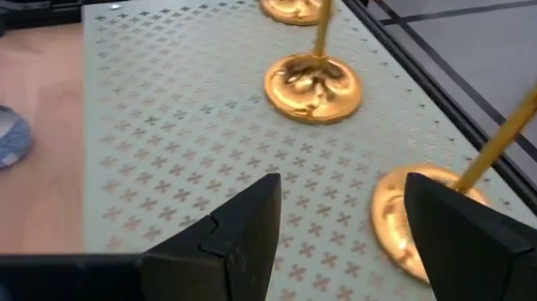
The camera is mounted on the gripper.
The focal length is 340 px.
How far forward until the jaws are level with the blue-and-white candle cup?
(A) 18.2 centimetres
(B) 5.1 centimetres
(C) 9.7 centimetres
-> (A)
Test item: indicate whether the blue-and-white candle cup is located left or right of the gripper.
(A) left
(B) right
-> (A)
